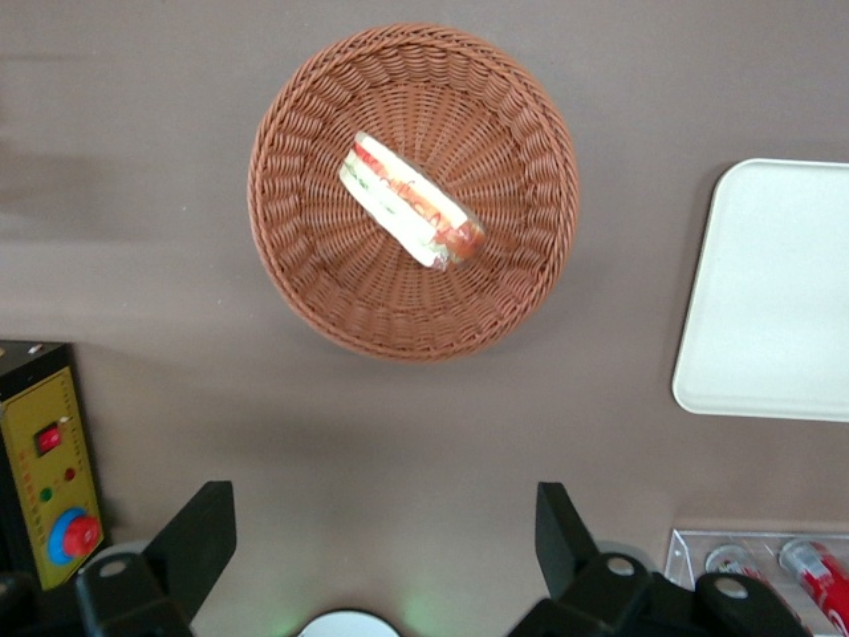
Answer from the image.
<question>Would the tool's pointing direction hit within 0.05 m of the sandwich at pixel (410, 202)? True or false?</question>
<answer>false</answer>
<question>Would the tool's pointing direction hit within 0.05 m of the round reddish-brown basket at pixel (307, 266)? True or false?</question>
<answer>false</answer>
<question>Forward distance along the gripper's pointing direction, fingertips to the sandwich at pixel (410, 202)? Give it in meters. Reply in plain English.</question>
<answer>Roughly 0.268 m.</answer>
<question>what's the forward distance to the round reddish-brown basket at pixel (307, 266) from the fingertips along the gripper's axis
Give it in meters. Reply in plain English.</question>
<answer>Roughly 0.356 m.</answer>
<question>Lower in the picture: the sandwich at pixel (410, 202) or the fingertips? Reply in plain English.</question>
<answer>The fingertips are lower in the picture.</answer>
